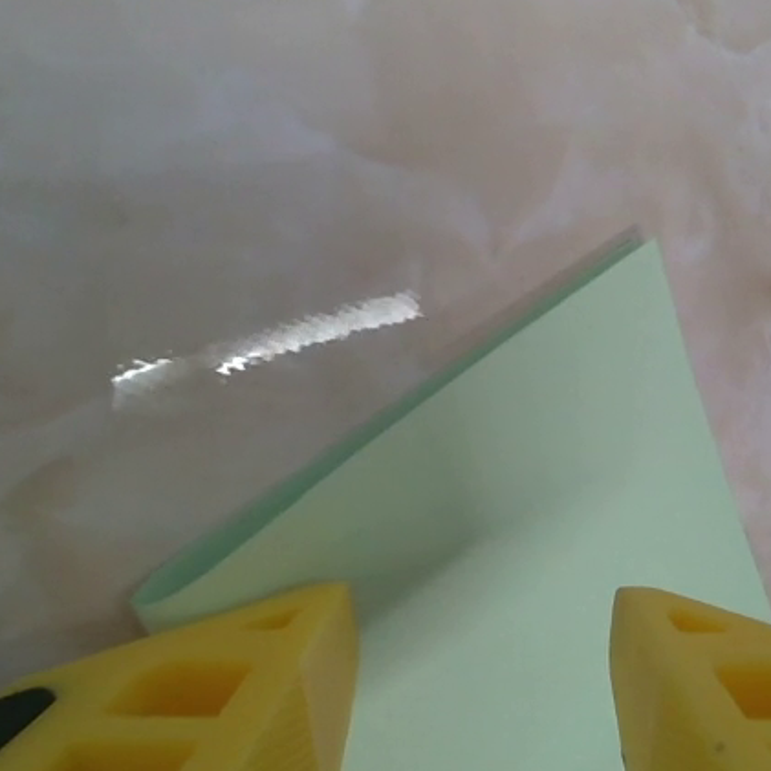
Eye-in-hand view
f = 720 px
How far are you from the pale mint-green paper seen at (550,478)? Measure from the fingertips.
1 in.
